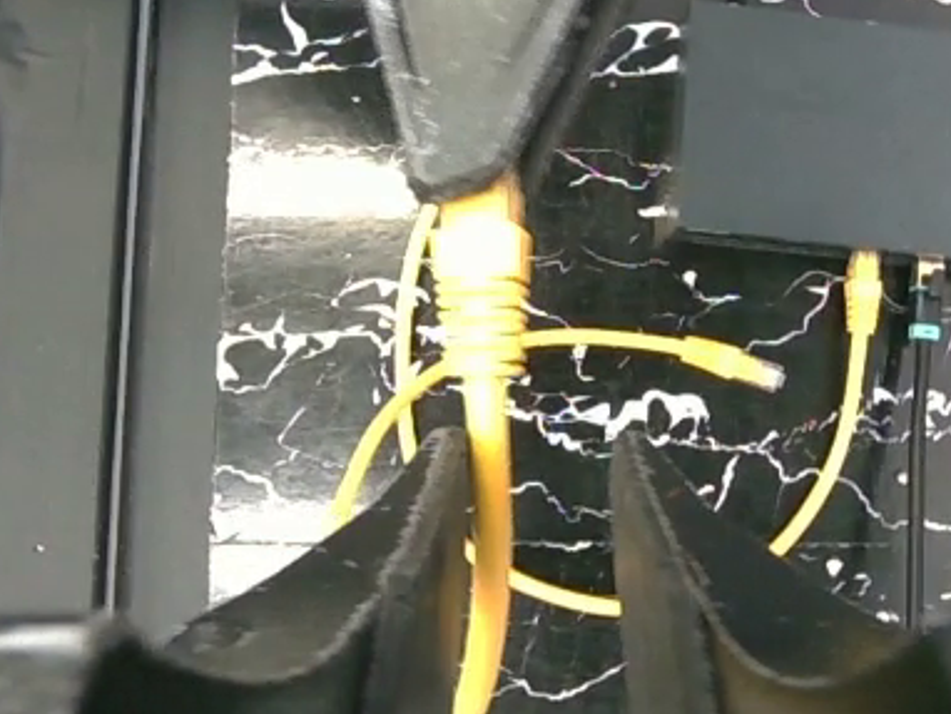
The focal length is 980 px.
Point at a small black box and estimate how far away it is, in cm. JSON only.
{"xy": [830, 135], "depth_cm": 41.1}
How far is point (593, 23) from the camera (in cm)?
15.2
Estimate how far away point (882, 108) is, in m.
0.415
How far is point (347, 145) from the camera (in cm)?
41.5
